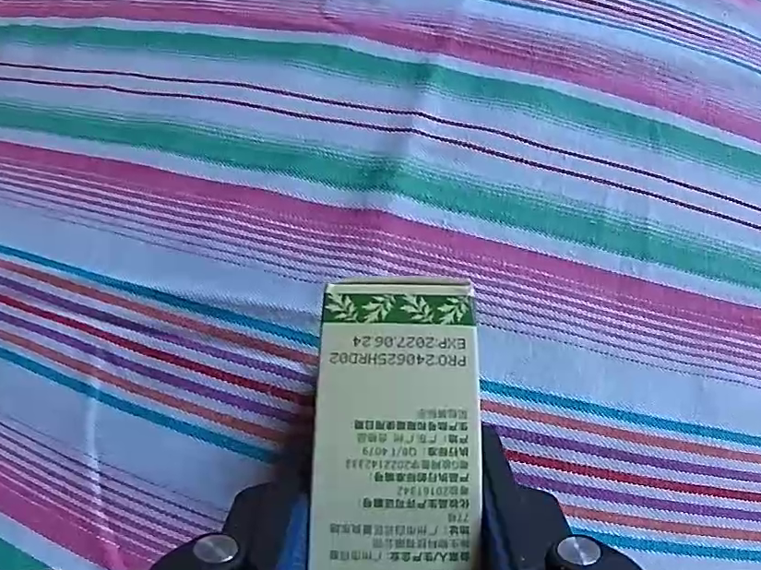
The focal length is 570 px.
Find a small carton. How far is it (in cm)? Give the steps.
Location: (397, 461)
Edge pixels: (310, 464), (482, 472)
Span in the image = sqrt((482 - 310)^2 + (472 - 464)^2) = 172 px
Real span ≈ 3.0 cm
Depth = focal length * real span / span in the image = 570 * 3.0 / 172 = 9.9 cm
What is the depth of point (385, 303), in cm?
11.0
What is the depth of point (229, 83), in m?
0.177
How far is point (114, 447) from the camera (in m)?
0.124
